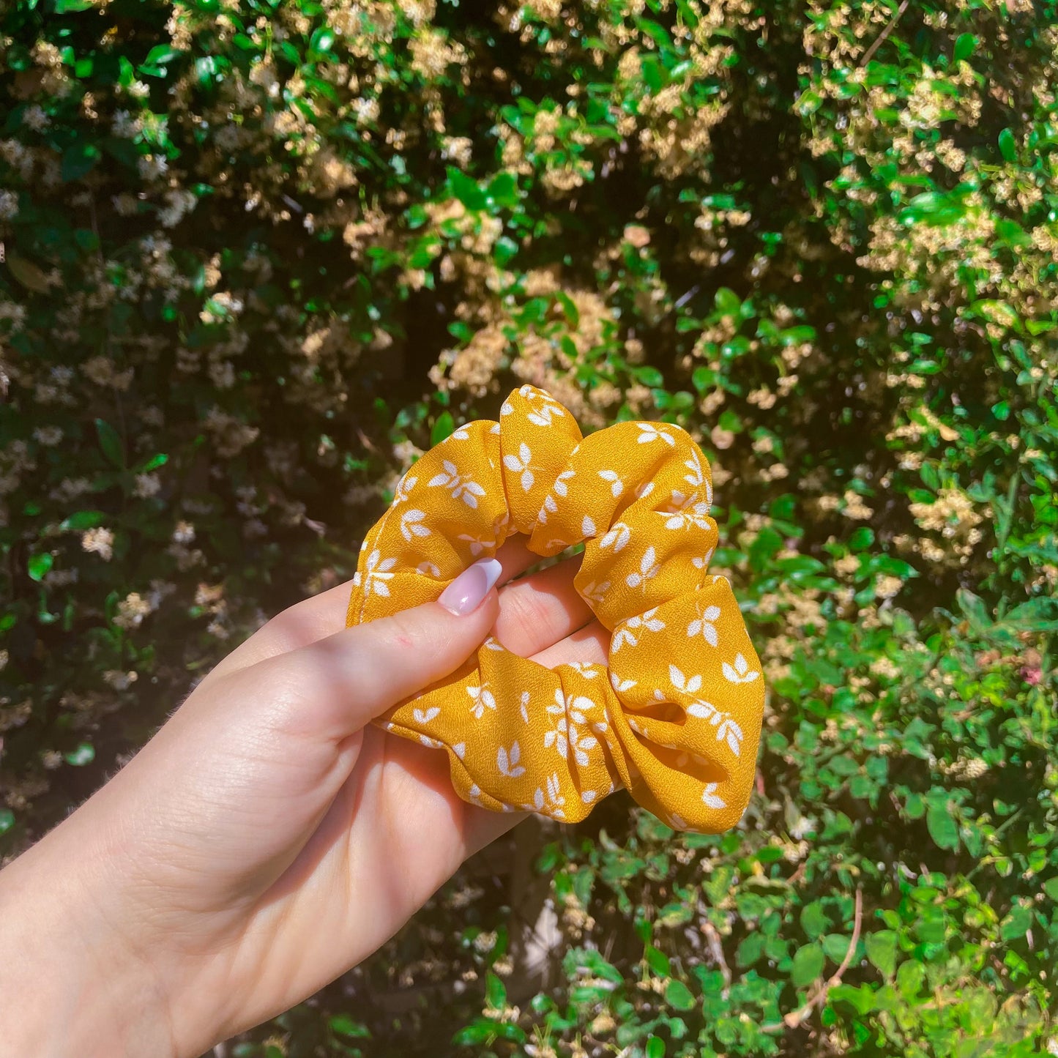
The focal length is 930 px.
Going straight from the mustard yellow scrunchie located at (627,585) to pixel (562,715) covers 1.4 inches.
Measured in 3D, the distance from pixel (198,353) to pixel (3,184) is 2.3 inches.
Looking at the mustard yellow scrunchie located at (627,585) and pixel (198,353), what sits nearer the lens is the mustard yellow scrunchie located at (627,585).
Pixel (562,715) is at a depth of 9.0 inches.
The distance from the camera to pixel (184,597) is 10.8 inches.
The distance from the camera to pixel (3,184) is 9.1 inches.
